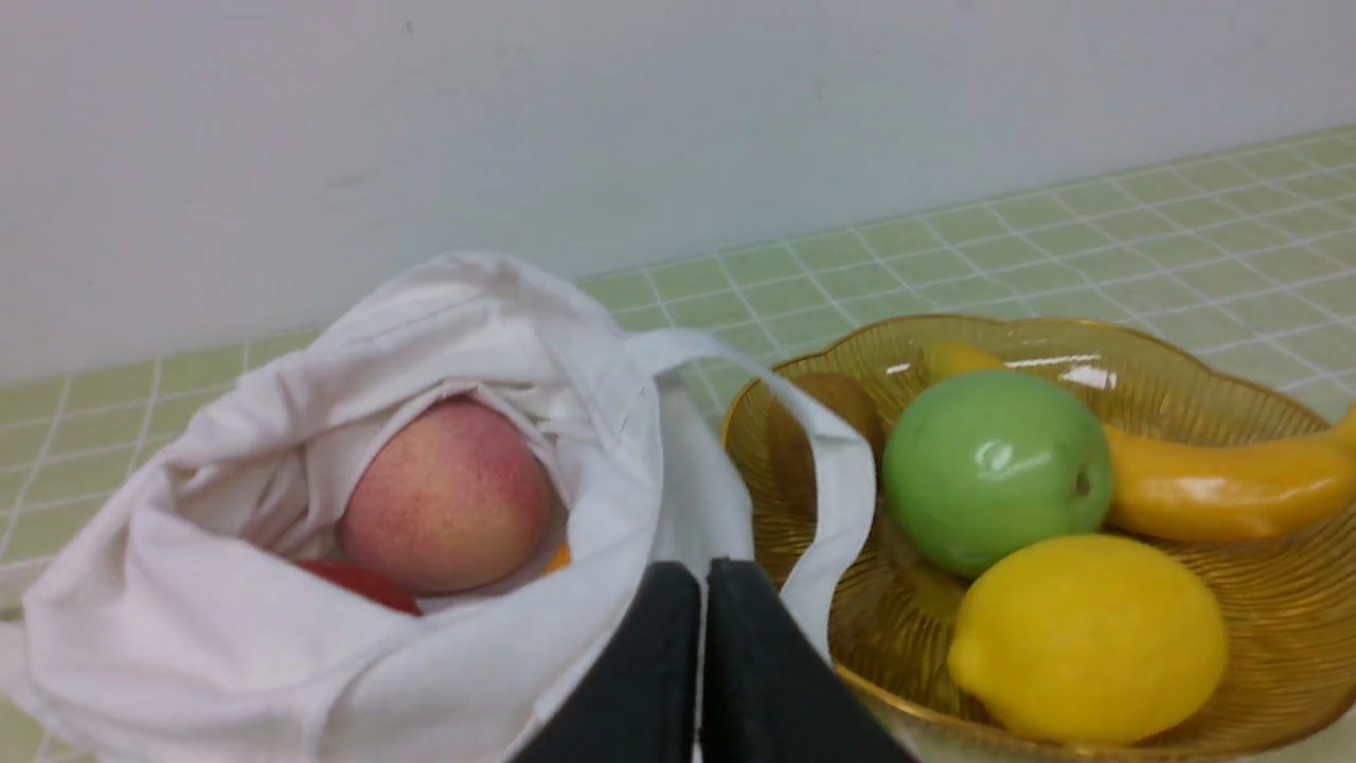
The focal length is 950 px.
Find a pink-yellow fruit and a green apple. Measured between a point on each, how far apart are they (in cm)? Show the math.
Pink-yellow fruit: pixel (447, 495), depth: about 34.1 cm
Green apple: pixel (994, 469), depth: about 32.8 cm
Difference in the image plane: about 19.1 cm
Depth difference = 34.1 - 32.8 = 1.3 cm
Distance = sqrt(difference in the image plane^2 + depth difference^2) = sqrt(19.1^2 + 1.3^2) = 19.1 cm
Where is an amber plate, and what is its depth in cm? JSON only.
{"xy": [1288, 626], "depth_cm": 33.7}
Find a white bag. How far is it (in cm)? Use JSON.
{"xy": [211, 648], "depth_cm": 23.2}
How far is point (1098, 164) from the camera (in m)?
0.685
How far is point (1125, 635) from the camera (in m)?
0.275
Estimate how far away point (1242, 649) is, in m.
0.334
